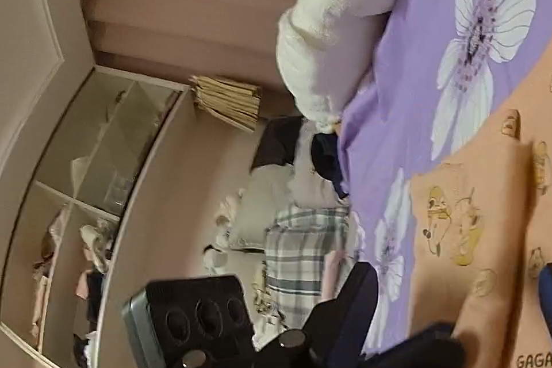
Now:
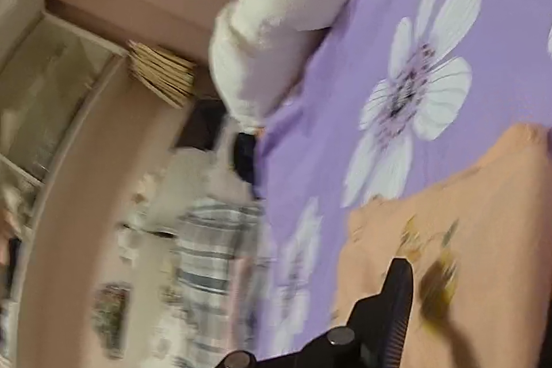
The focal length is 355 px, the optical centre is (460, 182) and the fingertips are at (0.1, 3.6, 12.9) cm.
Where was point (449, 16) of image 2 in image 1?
out of view
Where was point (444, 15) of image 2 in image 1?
out of view
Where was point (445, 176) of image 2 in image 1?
[526, 74]
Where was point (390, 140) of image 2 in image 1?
[469, 81]
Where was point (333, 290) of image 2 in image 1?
[423, 247]
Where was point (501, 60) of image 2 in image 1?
out of view
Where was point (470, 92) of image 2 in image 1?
[537, 7]
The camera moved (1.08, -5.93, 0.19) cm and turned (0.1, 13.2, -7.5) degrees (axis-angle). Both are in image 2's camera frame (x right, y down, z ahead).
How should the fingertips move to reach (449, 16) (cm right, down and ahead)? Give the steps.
Same point in image 1: out of view, so can't triangulate
Depth ≈ 29.5 cm
Right of the camera ≈ -1.0 cm
Down from the camera ≈ -15.0 cm
Offset = (right, down, depth) − fingertips = (-1.0, -15.0, 29.5) − (0.1, 3.6, 12.9) = (-1.1, -18.6, 16.6) cm
Would closing now pinch that exact spot? no
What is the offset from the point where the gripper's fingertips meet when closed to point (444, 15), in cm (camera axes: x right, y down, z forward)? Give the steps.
Same point in image 1: out of view, so can't triangulate
Depth ≈ 30.4 cm
Right of the camera ≈ -1.5 cm
Down from the camera ≈ -15.6 cm
Offset = (right, down, depth) − fingertips = (-1.5, -15.6, 30.4) − (0.1, 3.6, 12.9) = (-1.6, -19.2, 17.5) cm
Would closing now pinch that exact spot? no
